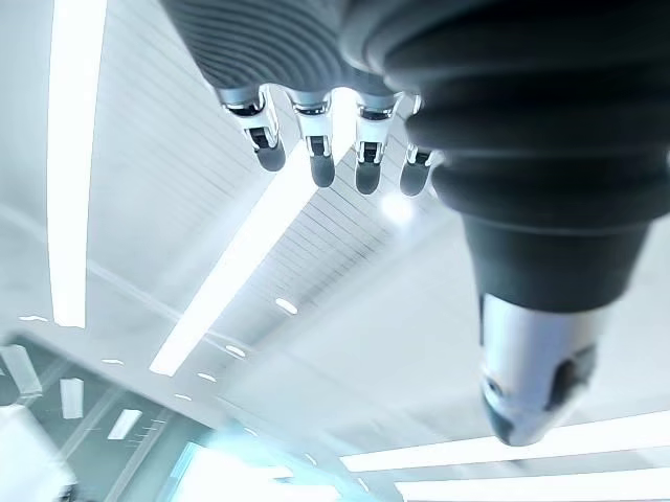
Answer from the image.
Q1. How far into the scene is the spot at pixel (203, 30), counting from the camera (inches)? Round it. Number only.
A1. 3

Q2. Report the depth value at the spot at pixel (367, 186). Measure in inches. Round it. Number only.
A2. 8

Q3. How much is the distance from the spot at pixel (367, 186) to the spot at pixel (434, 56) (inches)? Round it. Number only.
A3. 6

